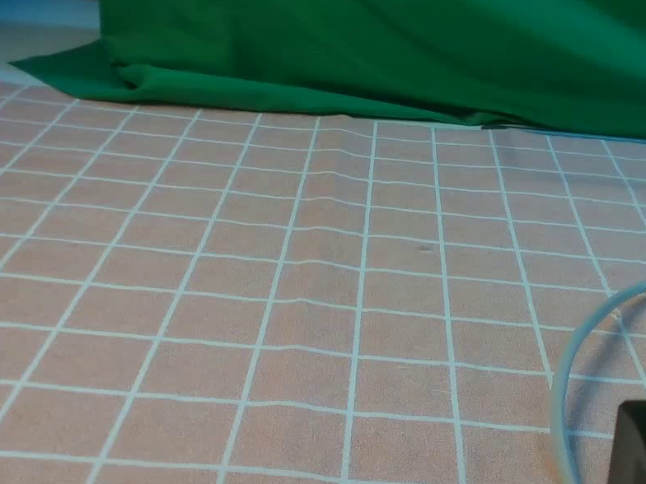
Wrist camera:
How far does the camera sit from point [70, 453] in cm?
=> roughly 30.6 cm
How far does point [128, 152] lie from the point of view of this shot in cm?
=> roughly 54.8 cm
Judging by depth only, is point [318, 134] nearer to the viewer than point [45, 170]? Write 1 for yes and 0 for no.
=> 0
Point [551, 384] is how far from the camera in cm?
=> roughly 34.4 cm
I'd like the distance from the camera to point [443, 295]. Answer in cm.
=> roughly 41.4 cm
From this vantage point, how far off is point [463, 198] in cm?
=> roughly 51.6 cm
